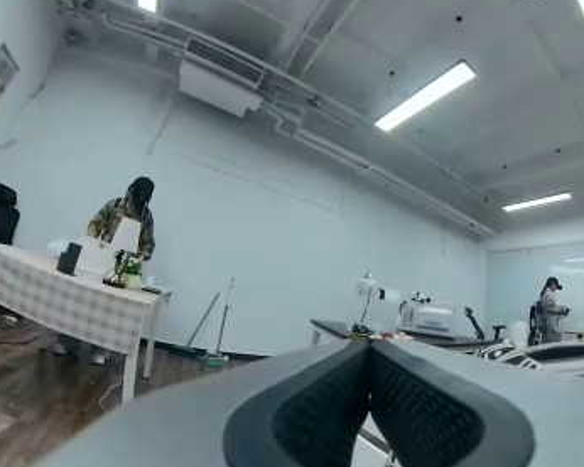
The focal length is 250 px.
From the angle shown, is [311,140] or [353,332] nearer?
[353,332]

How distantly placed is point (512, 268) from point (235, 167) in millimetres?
5477

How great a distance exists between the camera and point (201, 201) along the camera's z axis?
304.0 centimetres

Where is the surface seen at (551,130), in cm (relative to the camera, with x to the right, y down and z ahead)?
(375.9, -155.3, 234.3)

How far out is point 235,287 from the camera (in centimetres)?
306.2

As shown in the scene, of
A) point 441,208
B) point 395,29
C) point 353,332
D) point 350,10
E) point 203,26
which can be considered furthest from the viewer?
point 441,208

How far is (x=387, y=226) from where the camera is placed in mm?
3980

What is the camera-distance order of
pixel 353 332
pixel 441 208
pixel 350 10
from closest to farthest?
pixel 353 332
pixel 350 10
pixel 441 208

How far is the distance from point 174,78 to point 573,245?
6984 mm

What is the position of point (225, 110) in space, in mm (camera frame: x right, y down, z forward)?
(-885, -1505, 3060)

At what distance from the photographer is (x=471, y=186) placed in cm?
346.5

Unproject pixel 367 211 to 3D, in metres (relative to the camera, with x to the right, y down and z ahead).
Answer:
(1.164, -0.345, 3.874)

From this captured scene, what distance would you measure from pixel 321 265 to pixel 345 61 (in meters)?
2.67

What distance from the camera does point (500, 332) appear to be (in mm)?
3688

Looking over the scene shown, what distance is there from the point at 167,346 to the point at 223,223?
150.2 cm

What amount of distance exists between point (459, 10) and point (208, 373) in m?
4.28

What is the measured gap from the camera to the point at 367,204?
3893 mm

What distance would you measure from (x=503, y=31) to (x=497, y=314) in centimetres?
508.7

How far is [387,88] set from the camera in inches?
114.15

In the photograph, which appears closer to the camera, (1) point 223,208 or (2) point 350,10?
(2) point 350,10

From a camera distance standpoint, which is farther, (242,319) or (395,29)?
(242,319)

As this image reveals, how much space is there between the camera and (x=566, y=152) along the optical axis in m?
2.53

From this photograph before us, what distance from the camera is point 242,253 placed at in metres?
3.14
